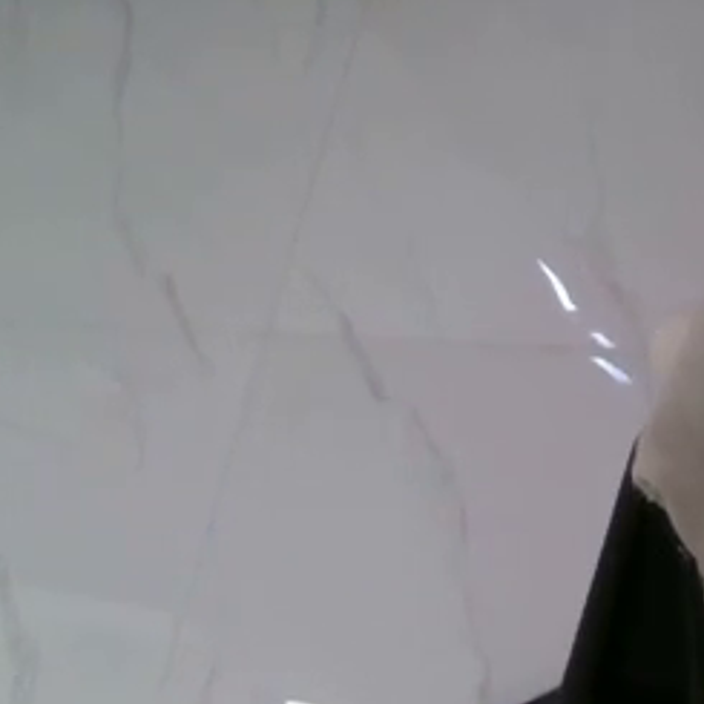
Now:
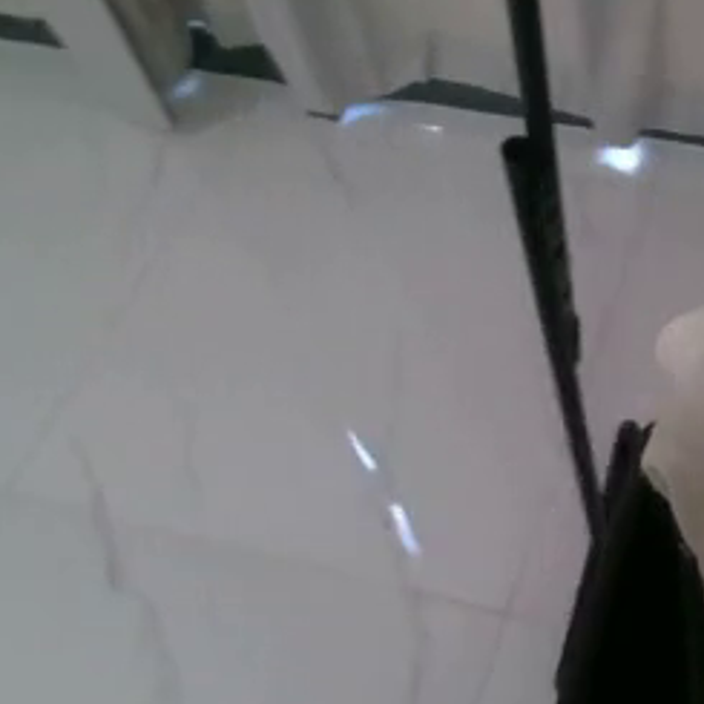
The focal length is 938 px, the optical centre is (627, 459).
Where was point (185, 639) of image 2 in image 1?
[451, 431]
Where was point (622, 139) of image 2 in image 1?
out of view
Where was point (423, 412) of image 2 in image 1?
[628, 179]
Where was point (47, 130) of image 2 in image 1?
out of view
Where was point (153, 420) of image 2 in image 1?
[376, 242]
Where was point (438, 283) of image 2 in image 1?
[616, 48]
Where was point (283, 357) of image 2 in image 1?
[480, 157]
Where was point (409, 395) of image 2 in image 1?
[610, 166]
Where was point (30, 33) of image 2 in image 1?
out of view
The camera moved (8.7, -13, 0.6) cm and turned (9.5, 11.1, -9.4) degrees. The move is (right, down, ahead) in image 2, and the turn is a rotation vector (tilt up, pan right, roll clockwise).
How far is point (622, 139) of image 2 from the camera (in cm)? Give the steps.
Same point in image 1: out of view, so can't triangulate
Depth ≈ 161.8 cm
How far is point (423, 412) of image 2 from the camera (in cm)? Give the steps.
Same point in image 1: (628, 179)
Lens distortion: small
With the camera's turn undone = (628, 179) rotated by (-9.5, -11.1, 9.4) degrees = (480, 328)
Disparity in y = 328 - 412 = -84 px
Pixels from centre = 328 - 459 = -131 px
Depth = (focal length · move down - pixels from centre · move ahead) / disparity = (938 · (-13) - (-131) · 0.6) / (-84) = (-12194 - (-78.6)) / (-84) = -12115.4 / (-84) = 144.2 cm
